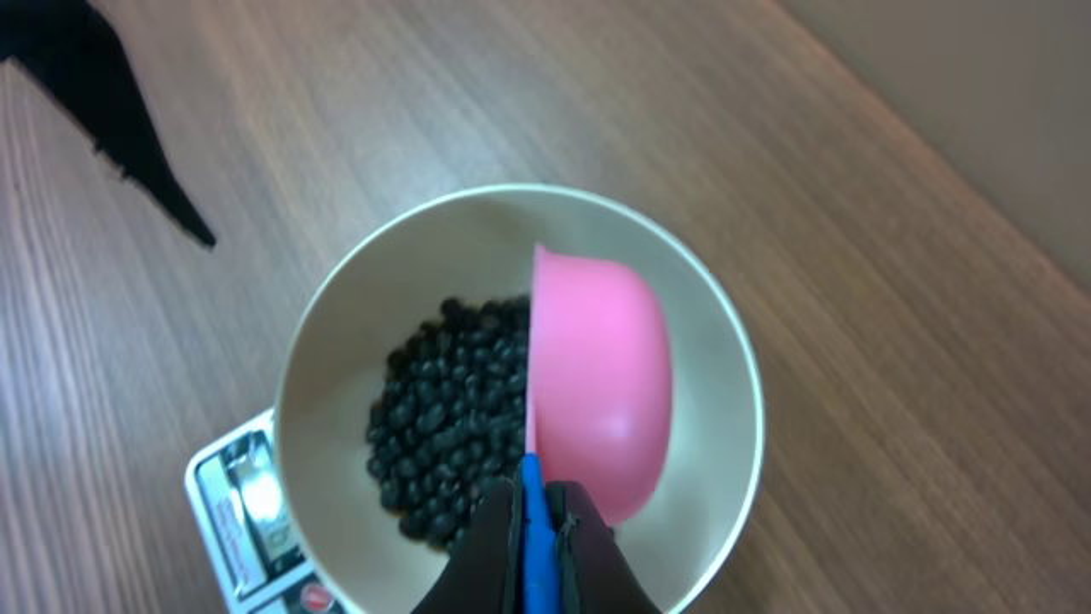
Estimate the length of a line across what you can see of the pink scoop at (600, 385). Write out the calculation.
True size ≈ 3.5 cm
Edges: (529, 382), (672, 390)
Apparent size = sqrt((672 - 529)^2 + (390 - 382)^2) = 143 px
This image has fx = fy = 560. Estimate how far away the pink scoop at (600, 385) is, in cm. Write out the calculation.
Depth = focal length * true size / apparent size = 560 * 3.5 / 143 = 13.7 cm
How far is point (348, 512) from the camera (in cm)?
20.4
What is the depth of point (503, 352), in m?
0.249
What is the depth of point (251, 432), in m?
0.266
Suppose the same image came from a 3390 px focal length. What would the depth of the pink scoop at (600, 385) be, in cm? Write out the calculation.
Depth = focal length * true size / apparent size = 3390 * 3.5 / 143 = 83.0 cm
